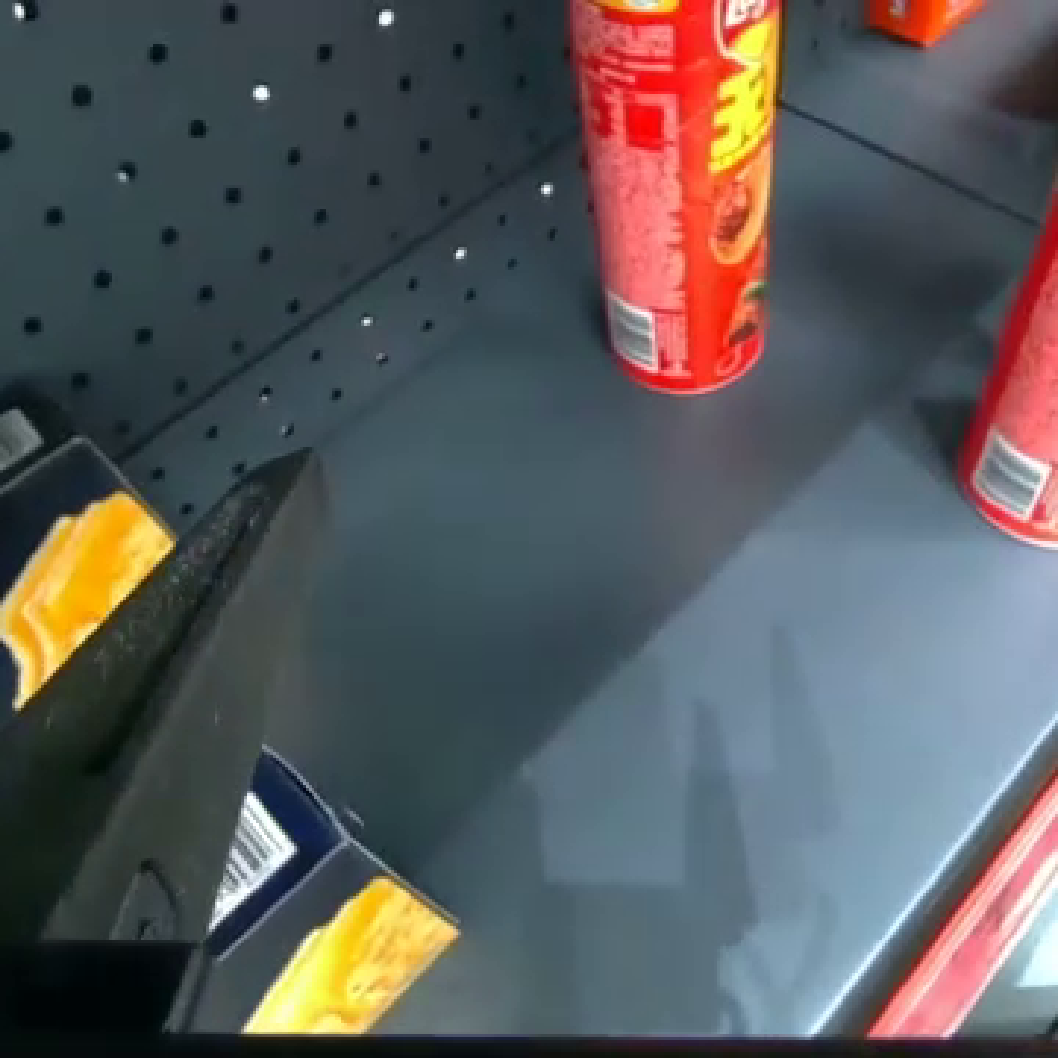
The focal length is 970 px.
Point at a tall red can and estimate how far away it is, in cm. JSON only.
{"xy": [677, 57], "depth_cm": 28.0}
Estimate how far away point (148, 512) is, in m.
0.311
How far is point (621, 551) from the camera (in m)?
0.363
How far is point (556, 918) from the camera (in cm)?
29.3
